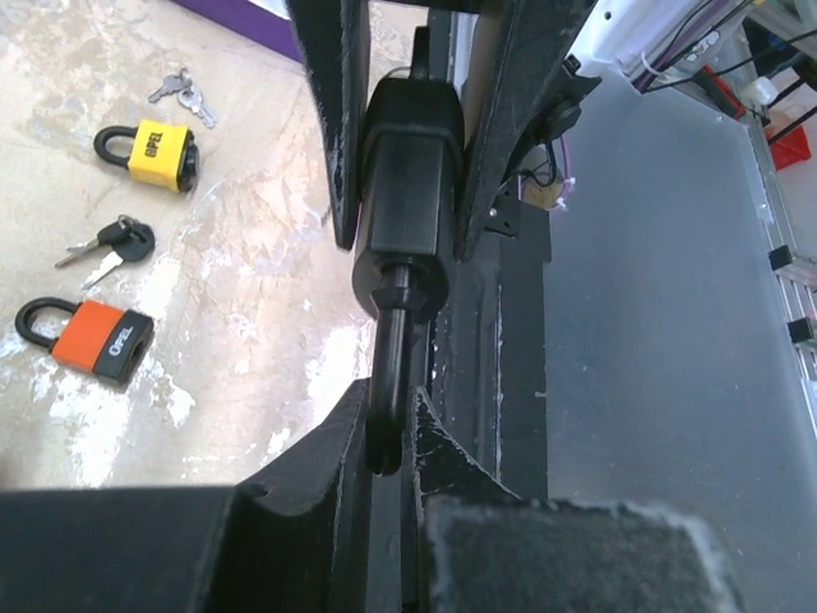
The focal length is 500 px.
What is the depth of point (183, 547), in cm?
3.1
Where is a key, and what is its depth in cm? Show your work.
Pixel: (115, 233)
Endpoints: (57, 267), (135, 219)
Size in pixels = √((135 - 57)² + (267 - 219)²) = 92 px
Physical size ≈ 5.9 cm
Depth = focal length · physical size / size in pixels = 500 · 5.9 / 92 = 32.1 cm
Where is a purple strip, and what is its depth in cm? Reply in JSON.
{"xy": [248, 22], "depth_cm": 45.7}
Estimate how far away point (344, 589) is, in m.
0.061
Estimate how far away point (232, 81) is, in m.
0.446
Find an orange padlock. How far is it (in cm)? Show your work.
Pixel: (104, 341)
Endpoints: (70, 365), (92, 301)
Size in pixels = √((92 - 70)² + (365 - 301)²) = 68 px
Physical size ≈ 4.1 cm
Depth = focal length · physical size / size in pixels = 500 · 4.1 / 68 = 30.1 cm
